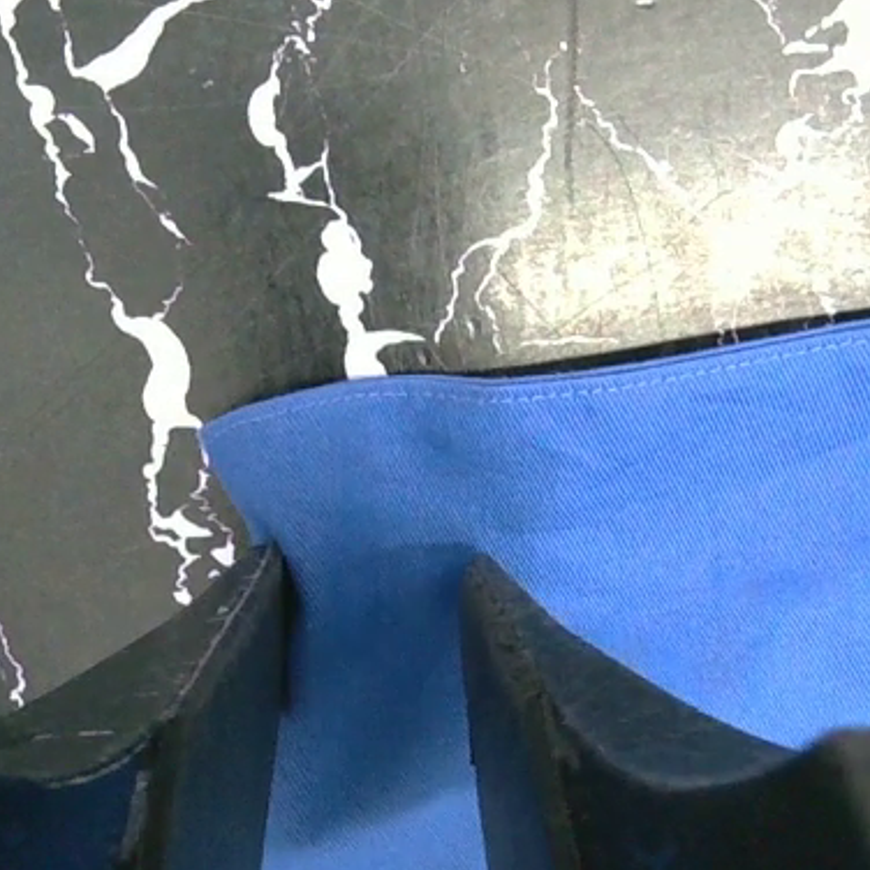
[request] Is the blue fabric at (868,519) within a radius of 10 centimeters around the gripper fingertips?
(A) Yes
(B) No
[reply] A
